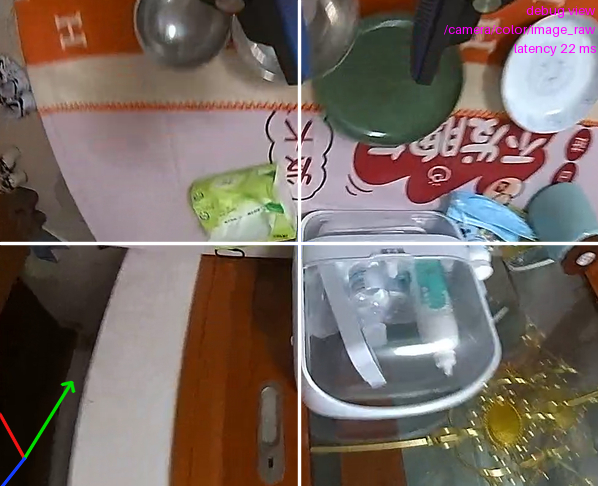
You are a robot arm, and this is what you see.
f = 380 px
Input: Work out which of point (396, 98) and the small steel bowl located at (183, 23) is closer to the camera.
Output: The small steel bowl located at (183, 23).
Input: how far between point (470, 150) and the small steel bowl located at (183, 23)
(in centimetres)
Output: 41.6 cm.
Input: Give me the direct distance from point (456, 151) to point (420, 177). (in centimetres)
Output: 6.7 cm.
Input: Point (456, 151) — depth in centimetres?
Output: 48.6 cm.
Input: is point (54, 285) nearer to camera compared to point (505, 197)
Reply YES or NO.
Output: NO.
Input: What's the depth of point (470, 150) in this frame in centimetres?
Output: 48.3 cm.
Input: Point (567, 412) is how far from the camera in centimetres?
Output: 48.0 cm.
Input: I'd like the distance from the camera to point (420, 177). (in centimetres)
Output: 52.5 cm.
